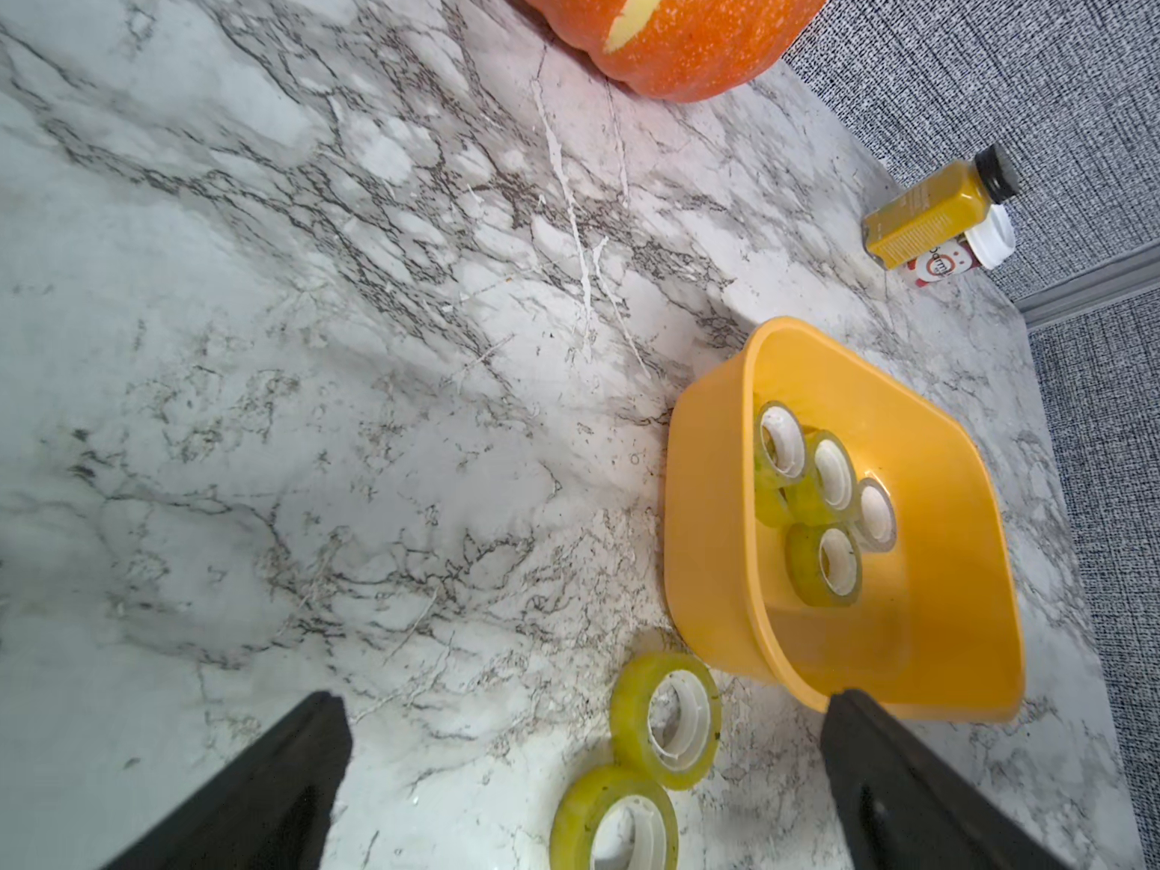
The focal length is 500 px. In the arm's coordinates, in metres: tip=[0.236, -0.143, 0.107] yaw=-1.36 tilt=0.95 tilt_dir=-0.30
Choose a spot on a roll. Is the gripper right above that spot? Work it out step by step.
Roll: at (673, 755)
Spot straight below the gripper: (418, 666)
Offset right in the picture ≈ 0.104 m
Offset up in the picture ≈ -0.036 m
Picture right, in the arm's axes = (cos(yaw), sin(yaw)) = (cos(-1.36), sin(-1.36)) = (0.209, -0.978)
Picture up, in the arm's axes = (-sin(yaw), cos(yaw)) = (0.978, 0.209)
Move = offset right * picture right + offset up * picture up = 0.104 * (0.209, -0.978) + (-0.036) * (0.978, 0.209) = (-0.013, -0.109) m
Goal = tip + move = (0.236, -0.143) + (-0.013, -0.109) = (0.223, -0.252) m
Distance to move = sqrt((-0.013)^2 + (-0.109)^2) = 0.110 m
Lined up (within 0.02 m)? 0.110 >= 0.02, so no
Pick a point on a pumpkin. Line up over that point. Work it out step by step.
Pumpkin: at (683, 36)
Spot straight below the gripper: (418, 666)
Offset right in the picture ≈ 0.084 m
Offset up in the picture ≈ 0.265 m
Picture right, in the arm's axes = (cos(yaw), sin(yaw)) = (cos(-1.36), sin(-1.36)) = (0.209, -0.978)
Picture up, in the arm's axes = (-sin(yaw), cos(yaw)) = (0.978, 0.209)
Move = offset right * picture right + offset up * picture up = 0.084 * (0.209, -0.978) + 0.265 * (0.978, 0.209) = (0.277, -0.027) m
Goal = tip + move = (0.236, -0.143) + (0.277, -0.027) = (0.513, -0.170) m
Distance to move = sqrt(0.277^2 + (-0.027)^2) = 0.278 m
Lined up before moving (within 0.02 m)? 0.278 >= 0.02, so no
